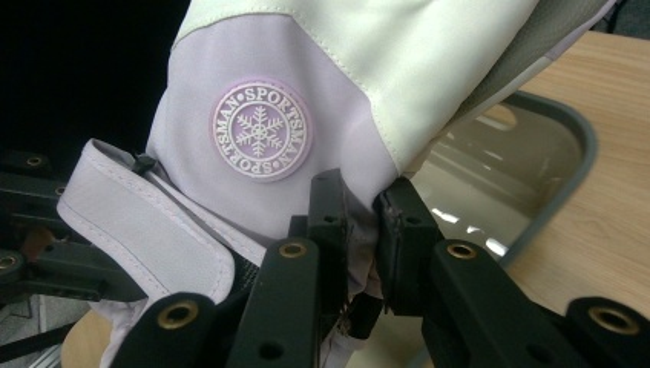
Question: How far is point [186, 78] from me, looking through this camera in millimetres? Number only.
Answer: 94

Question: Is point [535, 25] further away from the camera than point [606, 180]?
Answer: No

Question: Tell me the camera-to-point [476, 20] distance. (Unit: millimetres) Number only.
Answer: 79

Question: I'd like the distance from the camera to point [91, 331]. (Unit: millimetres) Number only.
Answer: 336

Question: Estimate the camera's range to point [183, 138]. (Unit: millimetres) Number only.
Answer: 96

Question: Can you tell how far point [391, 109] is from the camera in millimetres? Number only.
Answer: 88

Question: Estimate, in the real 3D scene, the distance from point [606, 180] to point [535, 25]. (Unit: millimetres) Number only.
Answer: 226

